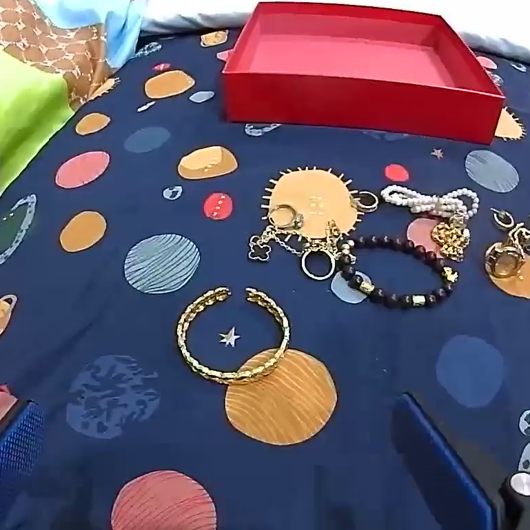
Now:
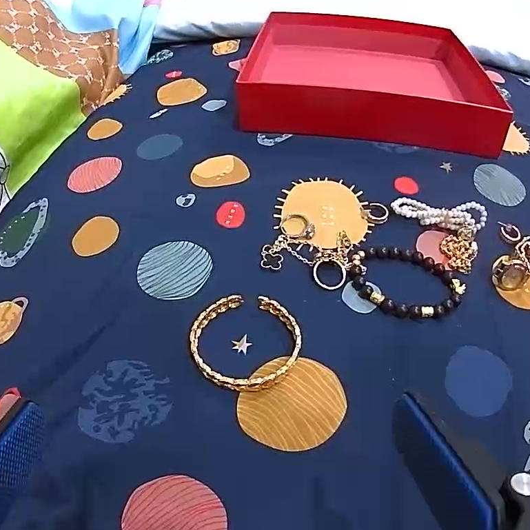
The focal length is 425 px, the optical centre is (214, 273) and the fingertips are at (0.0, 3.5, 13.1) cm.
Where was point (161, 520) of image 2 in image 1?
[150, 516]
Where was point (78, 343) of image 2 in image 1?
[66, 339]
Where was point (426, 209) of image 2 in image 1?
[417, 197]
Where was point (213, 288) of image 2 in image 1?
[200, 281]
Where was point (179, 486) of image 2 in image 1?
[168, 481]
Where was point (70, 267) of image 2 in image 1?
[58, 263]
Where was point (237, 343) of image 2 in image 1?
[224, 336]
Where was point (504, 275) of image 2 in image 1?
[497, 262]
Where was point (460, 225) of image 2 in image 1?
[452, 212]
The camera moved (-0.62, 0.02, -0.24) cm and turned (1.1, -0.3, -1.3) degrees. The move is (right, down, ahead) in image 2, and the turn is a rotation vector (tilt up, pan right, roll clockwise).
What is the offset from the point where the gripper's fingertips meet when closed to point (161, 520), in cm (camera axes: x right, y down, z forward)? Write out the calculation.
Same point in image 1: (150, 516)
Lens distortion: too large to triangulate
Depth ≈ 17.0 cm
Right of the camera ≈ -2.4 cm
Down from the camera ≈ 11.3 cm
From the fingertips = (right, down, depth) − fingertips = (-2.4, 11.3, 17.0) − (0.0, 3.5, 13.1) = (-2.4, 7.8, 3.9) cm
Is that point where the fingertips would close? no
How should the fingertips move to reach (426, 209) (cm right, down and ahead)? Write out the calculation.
Same point in image 1: (417, 197)
Lens distortion: too large to triangulate
Depth ≈ 26.6 cm
Right of the camera ≈ 14.7 cm
Down from the camera ≈ -4.4 cm
From the fingertips = (right, down, depth) − fingertips = (14.7, -4.4, 26.6) − (0.0, 3.5, 13.1) = (14.7, -7.9, 13.5) cm
Is that point where the fingertips would close? no
